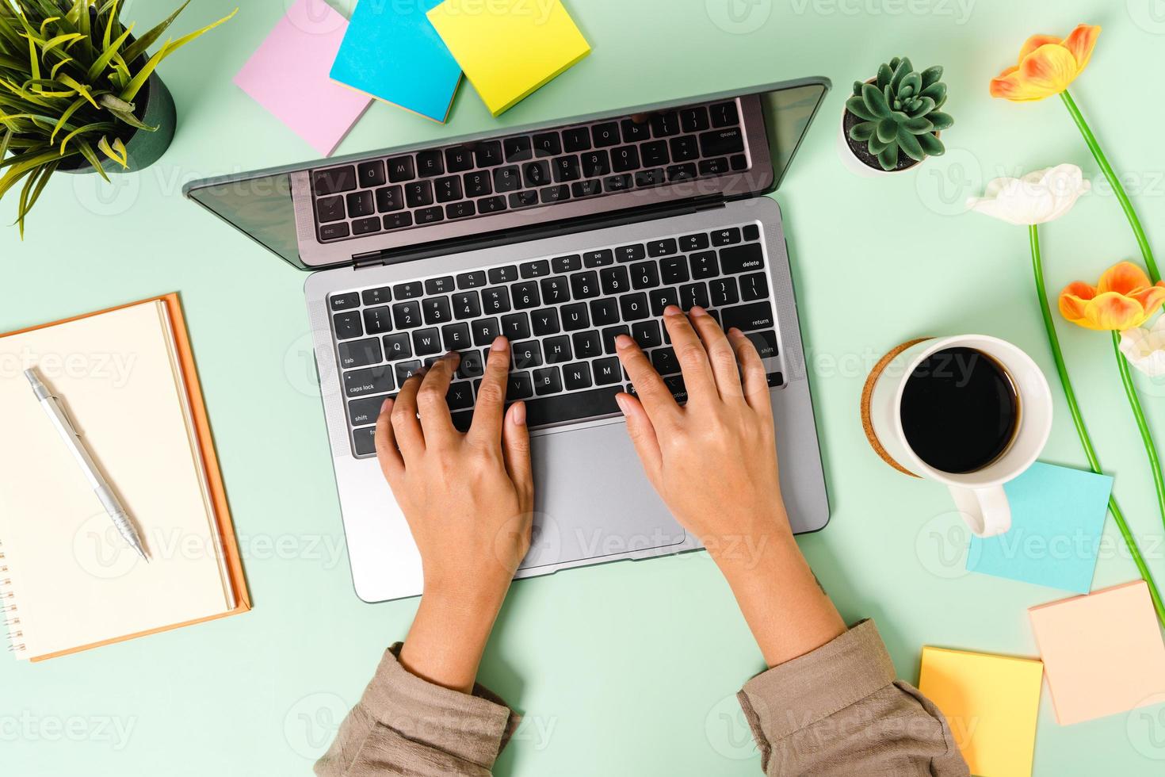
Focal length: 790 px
Q: How far does the camera sit from the laptop?
A: 49.8 centimetres.
Q: Measure the white coffee mug @ (986, 479) to the blue sticky note @ (1048, 529), straight line.
A: 10.6 centimetres.
Q: How far does the laptop keyboard @ (549, 324) lie from the point of view of this shot?
A: 49.7 centimetres.
Q: what depth is the surface at (429, 516) at
A: 50.1 centimetres.
Q: If I'm looking through this camera, how far away is the white coffee mug?
A: 44.9 centimetres.
Q: What's the camera's distance to the silver pen?
A: 52.0 centimetres.
Q: Could you estimate how far the blue sticky note @ (1048, 529) is from the camera?
A: 51.4 centimetres.
